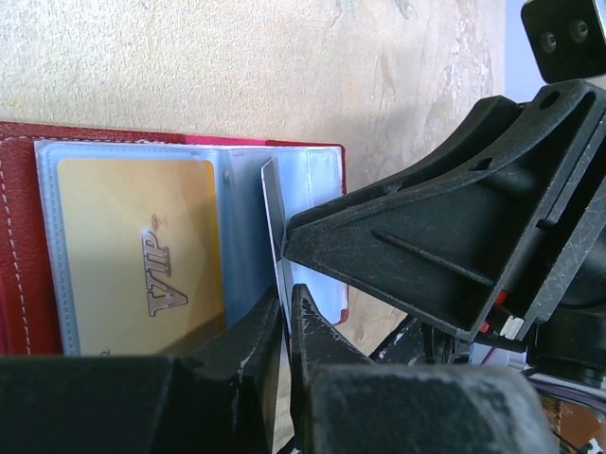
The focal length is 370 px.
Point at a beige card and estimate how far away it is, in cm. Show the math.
Position in the image: (142, 231)
Opposite edges: (69, 259), (218, 250)
Size in the image = √((218 - 69)² + (259 - 250)²) = 149 px
Physical size ≈ 5.1 cm
Distance = focal length · physical size / size in the image = 370 · 5.1 / 149 = 12.7 cm
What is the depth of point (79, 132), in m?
0.108
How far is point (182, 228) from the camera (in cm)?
12.9
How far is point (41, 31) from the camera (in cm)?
10.0
